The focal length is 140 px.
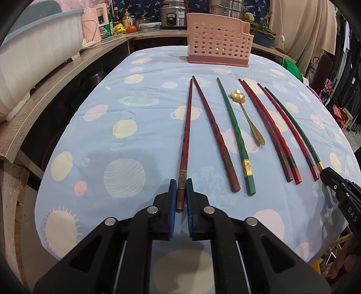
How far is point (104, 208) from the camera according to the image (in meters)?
0.112

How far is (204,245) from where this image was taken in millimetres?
95

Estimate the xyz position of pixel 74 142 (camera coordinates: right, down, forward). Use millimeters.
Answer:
(-157, -7, 162)

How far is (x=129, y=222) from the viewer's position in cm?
7.2

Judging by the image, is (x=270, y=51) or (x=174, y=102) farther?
(x=270, y=51)

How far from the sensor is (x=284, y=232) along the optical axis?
0.091m

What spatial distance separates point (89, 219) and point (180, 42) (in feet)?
2.851

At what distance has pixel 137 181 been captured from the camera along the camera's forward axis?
0.430 feet

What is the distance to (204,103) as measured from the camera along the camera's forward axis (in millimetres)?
205

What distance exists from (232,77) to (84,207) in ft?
1.159

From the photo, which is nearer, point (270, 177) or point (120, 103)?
point (270, 177)

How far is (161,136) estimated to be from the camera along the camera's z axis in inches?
6.52

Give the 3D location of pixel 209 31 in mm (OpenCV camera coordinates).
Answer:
(70, -286, 252)

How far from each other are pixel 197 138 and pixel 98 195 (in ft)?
0.426

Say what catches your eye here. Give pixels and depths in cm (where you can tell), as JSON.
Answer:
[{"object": "gold flower-shaped spoon", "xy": [244, 112], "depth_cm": 19.5}, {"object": "wooden counter", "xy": [56, 74]}, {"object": "green chopstick", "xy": [237, 132], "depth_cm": 16.8}, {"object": "white tub", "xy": [34, 59]}, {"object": "pink perforated utensil holder", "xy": [218, 40], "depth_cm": 27.2}, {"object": "blue planet-print tablecloth", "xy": [101, 140], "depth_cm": 16.3}]

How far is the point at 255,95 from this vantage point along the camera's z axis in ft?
0.731

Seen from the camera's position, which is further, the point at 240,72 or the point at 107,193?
the point at 240,72

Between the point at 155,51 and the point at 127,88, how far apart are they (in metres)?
0.301
